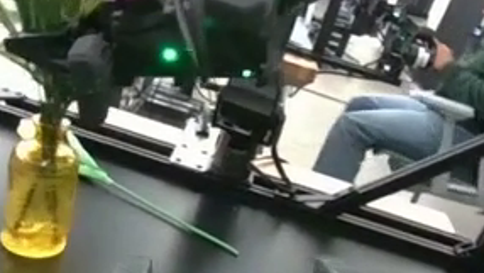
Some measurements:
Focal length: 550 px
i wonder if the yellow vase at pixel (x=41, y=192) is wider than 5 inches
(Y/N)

N

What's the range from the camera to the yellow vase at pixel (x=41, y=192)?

0.485 meters

